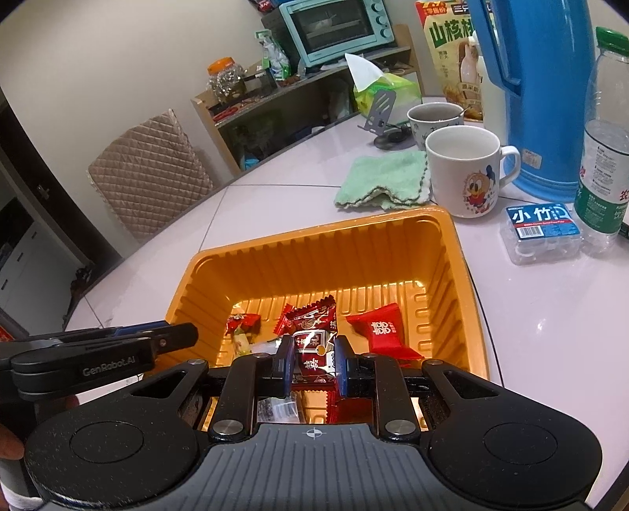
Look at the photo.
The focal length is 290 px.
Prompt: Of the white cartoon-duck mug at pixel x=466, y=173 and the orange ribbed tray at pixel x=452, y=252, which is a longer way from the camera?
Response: the white cartoon-duck mug

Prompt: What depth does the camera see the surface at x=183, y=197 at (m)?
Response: 1.073 m

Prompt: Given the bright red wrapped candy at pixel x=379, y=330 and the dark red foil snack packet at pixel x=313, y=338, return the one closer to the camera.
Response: the dark red foil snack packet

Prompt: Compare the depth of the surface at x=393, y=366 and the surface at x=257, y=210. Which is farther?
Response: the surface at x=257, y=210

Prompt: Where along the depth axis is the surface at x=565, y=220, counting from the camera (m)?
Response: 0.212 m

